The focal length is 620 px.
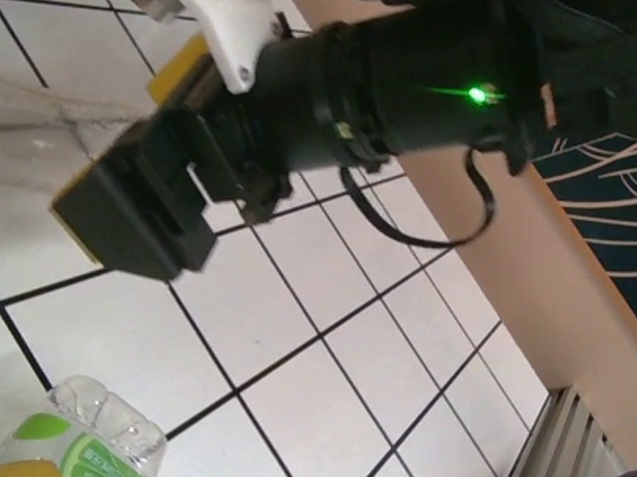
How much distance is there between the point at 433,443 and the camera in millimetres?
488

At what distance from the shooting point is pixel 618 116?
0.200 meters

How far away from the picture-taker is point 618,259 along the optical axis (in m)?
0.676

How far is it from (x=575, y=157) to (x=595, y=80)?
52.4 centimetres

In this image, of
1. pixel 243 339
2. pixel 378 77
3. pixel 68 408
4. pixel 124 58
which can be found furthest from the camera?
pixel 124 58

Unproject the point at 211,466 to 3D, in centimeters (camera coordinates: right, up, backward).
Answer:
(-5.9, -12.6, -34.2)

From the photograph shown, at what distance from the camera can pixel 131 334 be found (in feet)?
1.160

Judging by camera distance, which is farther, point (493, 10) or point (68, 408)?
point (68, 408)

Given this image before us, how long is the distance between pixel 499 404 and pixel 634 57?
46.6cm

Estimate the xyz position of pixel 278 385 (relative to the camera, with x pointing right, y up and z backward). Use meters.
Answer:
(-0.026, -0.097, -0.408)

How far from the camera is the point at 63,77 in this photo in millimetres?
425

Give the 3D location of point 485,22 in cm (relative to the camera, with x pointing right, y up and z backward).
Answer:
(5.8, 7.5, -21.6)

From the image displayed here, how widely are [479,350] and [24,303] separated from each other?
44.1 cm

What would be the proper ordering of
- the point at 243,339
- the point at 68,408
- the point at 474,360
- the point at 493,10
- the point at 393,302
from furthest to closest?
the point at 474,360 → the point at 393,302 → the point at 243,339 → the point at 68,408 → the point at 493,10

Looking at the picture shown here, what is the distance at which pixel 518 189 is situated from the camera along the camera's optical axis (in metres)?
0.719

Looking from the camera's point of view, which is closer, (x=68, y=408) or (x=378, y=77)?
(x=378, y=77)

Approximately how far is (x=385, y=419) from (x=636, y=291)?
38.2 cm

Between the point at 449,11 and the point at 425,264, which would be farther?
the point at 425,264

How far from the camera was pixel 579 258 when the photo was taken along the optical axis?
2.293 ft

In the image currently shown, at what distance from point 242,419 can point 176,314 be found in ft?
0.247

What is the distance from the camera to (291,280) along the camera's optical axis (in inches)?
18.66

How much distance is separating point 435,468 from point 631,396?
0.359m

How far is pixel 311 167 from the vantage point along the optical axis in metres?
0.271
